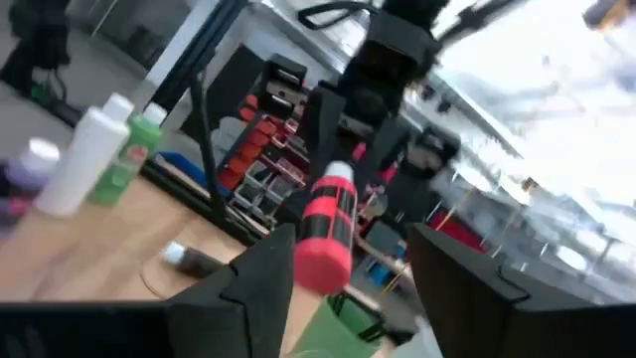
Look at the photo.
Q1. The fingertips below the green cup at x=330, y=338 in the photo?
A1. Nope

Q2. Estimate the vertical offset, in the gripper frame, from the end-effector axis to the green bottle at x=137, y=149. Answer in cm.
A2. 6.4 cm down

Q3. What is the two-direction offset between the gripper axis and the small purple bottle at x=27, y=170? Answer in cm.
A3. 28.5 cm to the left; 4.0 cm down

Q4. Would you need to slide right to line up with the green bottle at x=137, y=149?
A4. Nope

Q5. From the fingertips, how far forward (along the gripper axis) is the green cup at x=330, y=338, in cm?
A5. 17.2 cm

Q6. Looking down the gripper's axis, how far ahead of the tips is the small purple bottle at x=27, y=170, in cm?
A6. 18.8 cm

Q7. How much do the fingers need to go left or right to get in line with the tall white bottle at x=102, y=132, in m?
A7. 0.263 m to the left

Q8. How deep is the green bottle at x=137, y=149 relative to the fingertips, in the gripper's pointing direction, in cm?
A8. 35.1 cm

